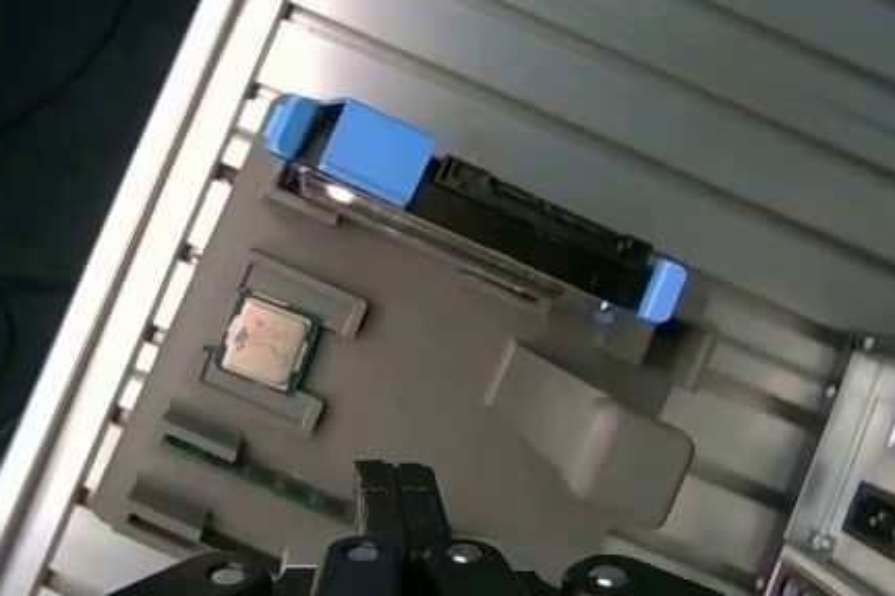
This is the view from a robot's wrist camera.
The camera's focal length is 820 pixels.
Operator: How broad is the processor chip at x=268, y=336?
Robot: 3.6 centimetres
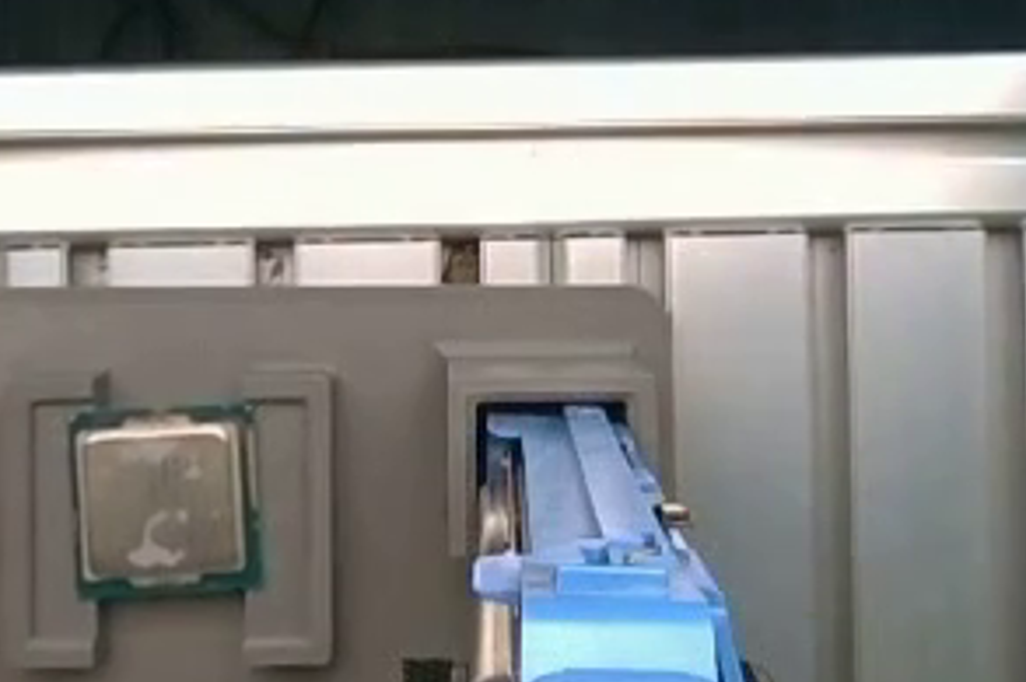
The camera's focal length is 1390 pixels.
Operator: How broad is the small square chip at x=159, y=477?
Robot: 3.4 centimetres
